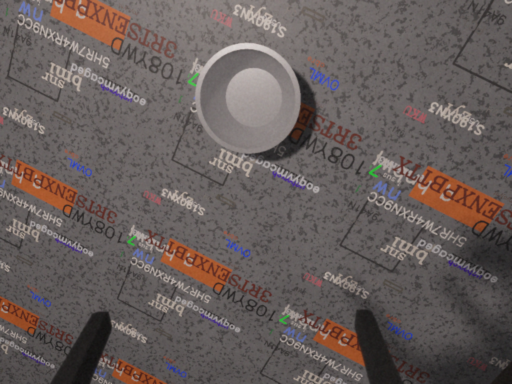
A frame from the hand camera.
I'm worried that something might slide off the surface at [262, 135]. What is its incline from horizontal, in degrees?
approx. 61°
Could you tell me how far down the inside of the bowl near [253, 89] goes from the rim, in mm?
approx. 34 millimetres
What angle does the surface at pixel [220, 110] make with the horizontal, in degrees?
approx. 58°
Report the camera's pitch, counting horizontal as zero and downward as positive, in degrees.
approx. 70°
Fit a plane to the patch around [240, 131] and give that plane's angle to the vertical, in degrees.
approx. 32°
